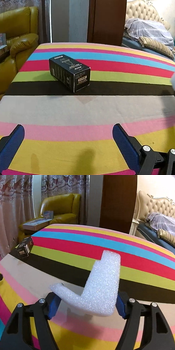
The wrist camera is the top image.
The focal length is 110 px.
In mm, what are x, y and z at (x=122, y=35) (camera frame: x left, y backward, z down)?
(-278, -743, -396)

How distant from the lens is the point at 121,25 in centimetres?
69.2

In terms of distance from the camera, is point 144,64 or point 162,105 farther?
point 144,64

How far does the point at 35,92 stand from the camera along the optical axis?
0.182 meters

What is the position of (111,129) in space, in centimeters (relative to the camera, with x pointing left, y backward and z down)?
(-3.5, -14.2, 5.8)

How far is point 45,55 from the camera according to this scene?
0.320m

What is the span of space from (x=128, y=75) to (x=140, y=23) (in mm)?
1703

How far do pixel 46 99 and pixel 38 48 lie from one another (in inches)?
11.75

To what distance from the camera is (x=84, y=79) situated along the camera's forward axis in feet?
0.633

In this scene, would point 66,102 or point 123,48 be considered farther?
point 123,48

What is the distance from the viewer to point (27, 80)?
0.207m

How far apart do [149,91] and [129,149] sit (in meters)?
0.193

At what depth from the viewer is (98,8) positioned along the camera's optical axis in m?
0.575

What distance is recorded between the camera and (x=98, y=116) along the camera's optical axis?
15.8 centimetres

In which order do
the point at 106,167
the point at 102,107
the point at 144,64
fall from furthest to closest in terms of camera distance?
1. the point at 144,64
2. the point at 102,107
3. the point at 106,167

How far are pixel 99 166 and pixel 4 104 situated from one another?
0.587 ft

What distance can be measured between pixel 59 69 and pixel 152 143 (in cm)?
20.2

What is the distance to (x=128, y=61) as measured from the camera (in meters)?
0.346

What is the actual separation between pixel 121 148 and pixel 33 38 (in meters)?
1.021

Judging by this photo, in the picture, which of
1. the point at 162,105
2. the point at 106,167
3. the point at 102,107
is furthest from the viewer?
the point at 162,105

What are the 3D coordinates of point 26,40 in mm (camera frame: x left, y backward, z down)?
(472, -724, -395)

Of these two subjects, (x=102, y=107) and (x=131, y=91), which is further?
(x=131, y=91)

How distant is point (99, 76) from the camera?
24.4 cm
